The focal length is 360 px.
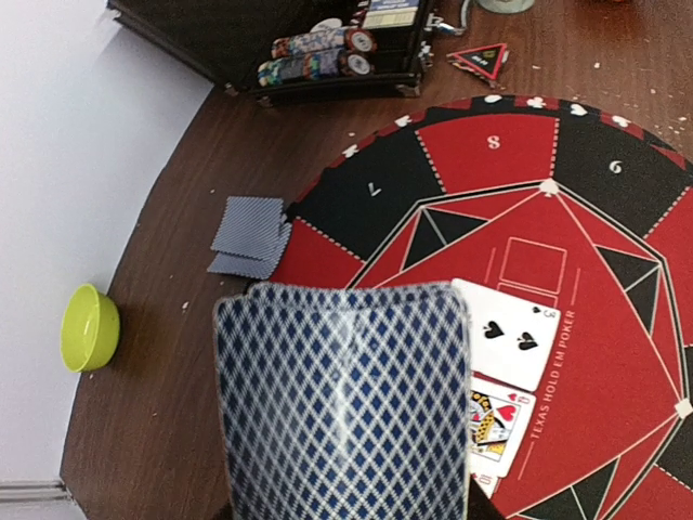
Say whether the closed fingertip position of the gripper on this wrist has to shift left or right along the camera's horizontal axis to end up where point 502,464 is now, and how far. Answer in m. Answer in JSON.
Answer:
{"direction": "right", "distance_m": 0.098}

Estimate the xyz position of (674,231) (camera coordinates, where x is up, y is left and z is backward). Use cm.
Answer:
(3.1, -25.0, -21.2)

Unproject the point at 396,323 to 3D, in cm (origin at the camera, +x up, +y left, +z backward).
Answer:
(-1.0, -0.7, -6.7)

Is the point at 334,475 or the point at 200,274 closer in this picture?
the point at 334,475

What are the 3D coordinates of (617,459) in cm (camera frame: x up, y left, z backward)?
(-13.1, -18.0, -18.4)

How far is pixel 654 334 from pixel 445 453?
9.45 inches

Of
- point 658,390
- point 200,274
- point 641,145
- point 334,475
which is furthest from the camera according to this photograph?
point 200,274

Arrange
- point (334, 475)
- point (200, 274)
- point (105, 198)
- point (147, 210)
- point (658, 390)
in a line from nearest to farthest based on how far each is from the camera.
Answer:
1. point (334, 475)
2. point (658, 390)
3. point (200, 274)
4. point (105, 198)
5. point (147, 210)

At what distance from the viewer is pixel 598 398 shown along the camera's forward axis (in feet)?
0.67

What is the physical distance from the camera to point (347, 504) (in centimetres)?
6.0

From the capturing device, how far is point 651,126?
24.1 cm

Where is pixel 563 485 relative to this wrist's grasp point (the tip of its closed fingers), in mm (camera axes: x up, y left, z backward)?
(-95, -141, -99)

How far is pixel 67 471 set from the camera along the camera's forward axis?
0.37m

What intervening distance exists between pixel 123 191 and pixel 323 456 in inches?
19.79

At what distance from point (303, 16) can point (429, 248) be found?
39.6cm

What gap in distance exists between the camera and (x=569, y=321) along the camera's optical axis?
228mm

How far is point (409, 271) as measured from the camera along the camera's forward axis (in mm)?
283

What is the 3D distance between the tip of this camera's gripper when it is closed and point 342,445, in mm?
37

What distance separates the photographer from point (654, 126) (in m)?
0.24

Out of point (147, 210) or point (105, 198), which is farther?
point (147, 210)

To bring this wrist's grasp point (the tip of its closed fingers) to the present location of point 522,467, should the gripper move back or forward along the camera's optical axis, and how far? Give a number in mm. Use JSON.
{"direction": "forward", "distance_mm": 115}

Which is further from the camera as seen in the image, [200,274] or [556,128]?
[200,274]

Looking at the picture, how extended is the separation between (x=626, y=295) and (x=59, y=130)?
1.973ft

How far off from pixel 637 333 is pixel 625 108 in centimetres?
20.9

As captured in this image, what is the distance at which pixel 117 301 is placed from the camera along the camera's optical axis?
41.5 centimetres

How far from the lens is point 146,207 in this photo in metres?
0.45

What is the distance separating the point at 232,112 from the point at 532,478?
51.9 centimetres
